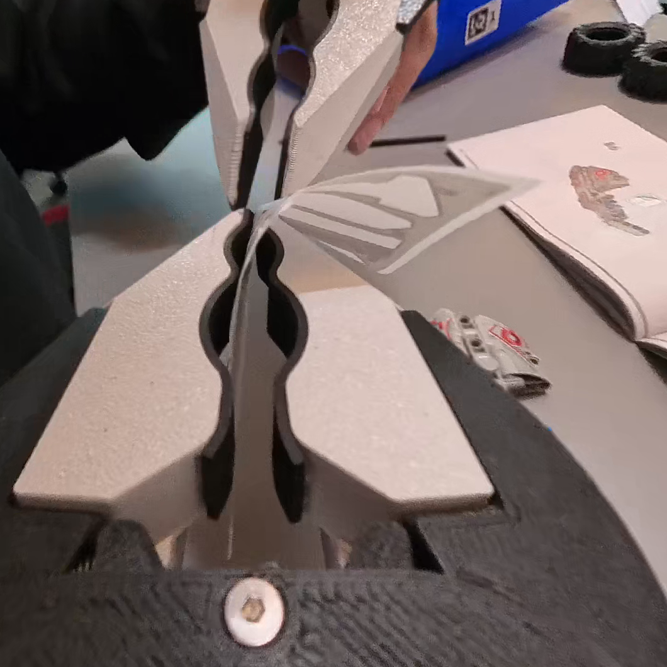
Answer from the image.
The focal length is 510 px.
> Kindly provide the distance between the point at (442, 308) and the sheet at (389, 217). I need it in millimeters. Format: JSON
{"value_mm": 185}
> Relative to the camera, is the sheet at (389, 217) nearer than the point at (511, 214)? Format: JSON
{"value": true}
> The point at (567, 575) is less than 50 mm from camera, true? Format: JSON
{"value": false}
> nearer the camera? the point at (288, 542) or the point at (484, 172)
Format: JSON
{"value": "point at (484, 172)"}
